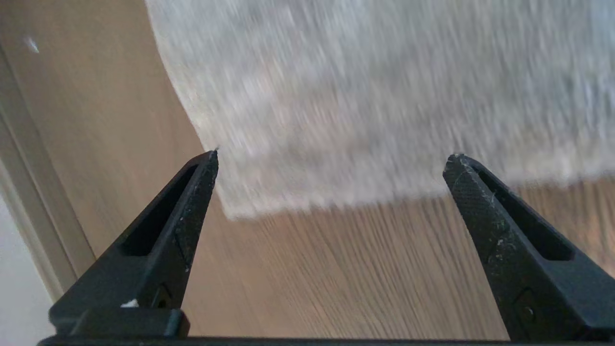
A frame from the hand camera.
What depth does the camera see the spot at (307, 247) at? roughly 0.249 metres
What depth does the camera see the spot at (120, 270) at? roughly 0.068 metres
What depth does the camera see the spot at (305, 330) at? roughly 0.282 metres
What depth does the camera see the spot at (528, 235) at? roughly 0.082 metres
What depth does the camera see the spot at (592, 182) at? roughly 0.138 metres
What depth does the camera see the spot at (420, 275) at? roughly 0.199 metres
